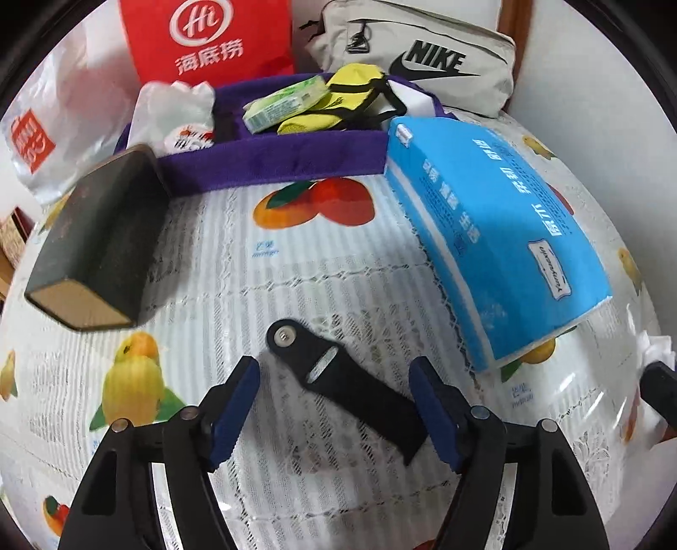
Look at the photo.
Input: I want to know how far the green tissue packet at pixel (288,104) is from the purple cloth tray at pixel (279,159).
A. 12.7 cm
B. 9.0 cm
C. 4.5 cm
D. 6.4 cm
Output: D
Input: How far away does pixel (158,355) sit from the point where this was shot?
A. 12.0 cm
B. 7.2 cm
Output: A
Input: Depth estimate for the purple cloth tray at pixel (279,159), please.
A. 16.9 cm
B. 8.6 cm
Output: A
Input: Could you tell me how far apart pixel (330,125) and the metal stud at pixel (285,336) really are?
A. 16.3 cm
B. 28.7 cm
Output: A
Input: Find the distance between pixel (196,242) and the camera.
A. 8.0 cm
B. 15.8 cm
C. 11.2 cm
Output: B
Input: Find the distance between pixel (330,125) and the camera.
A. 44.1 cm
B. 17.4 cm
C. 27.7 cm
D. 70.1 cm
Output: B
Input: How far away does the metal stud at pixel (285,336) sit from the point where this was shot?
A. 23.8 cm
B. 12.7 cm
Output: B
